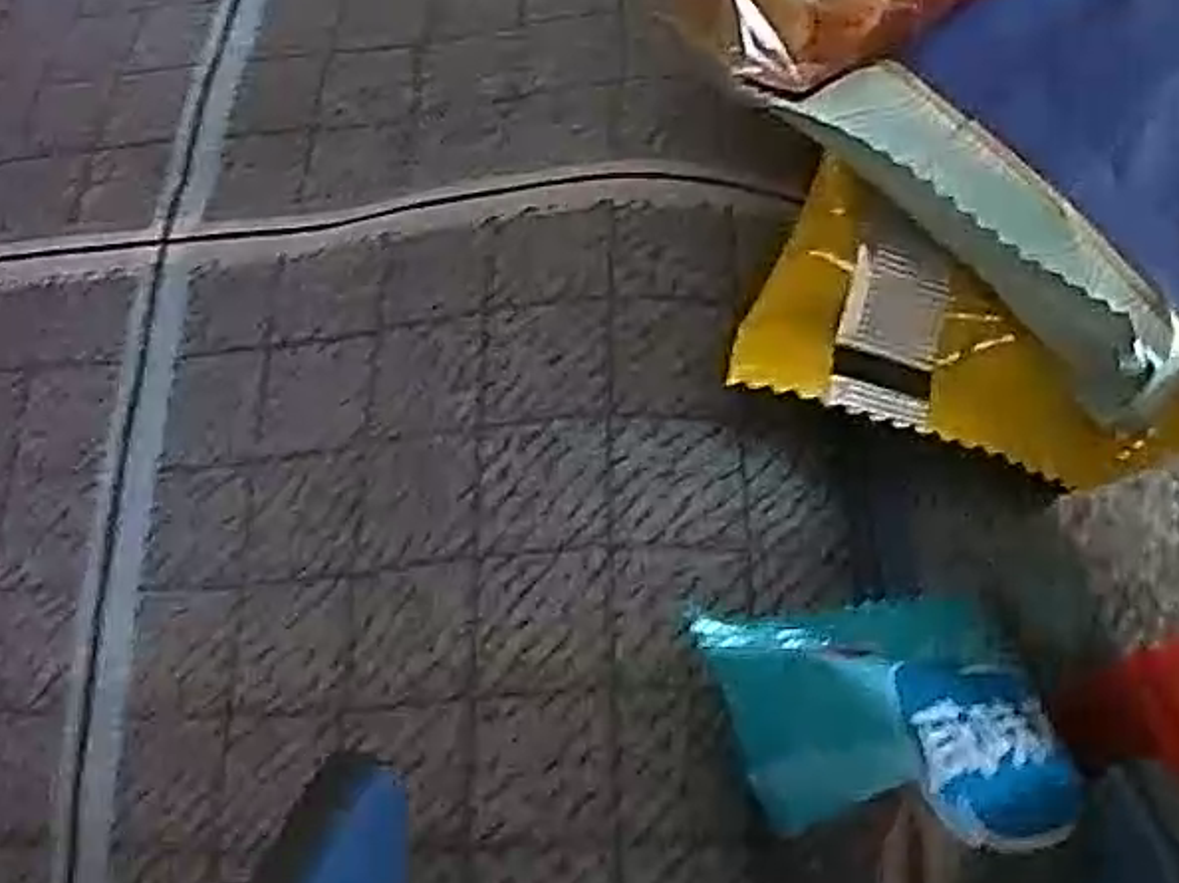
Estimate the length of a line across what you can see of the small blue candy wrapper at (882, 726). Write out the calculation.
Physical span ~ 3.2 cm
Edge pixels: (731, 726), (1050, 726)
Span in pixels = 1050 - 731 = 319 px
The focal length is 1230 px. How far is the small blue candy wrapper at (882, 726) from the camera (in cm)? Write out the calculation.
Depth = focal length * physical span / span in pixels = 1230 * 3.2 / 319 = 12.3 cm
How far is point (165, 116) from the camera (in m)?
0.177
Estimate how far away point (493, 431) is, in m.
0.153
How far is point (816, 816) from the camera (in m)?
0.118
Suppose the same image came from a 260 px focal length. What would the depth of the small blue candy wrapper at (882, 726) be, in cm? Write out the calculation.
Depth = focal length * physical span / span in pixels = 260 * 3.2 / 319 = 2.6 cm
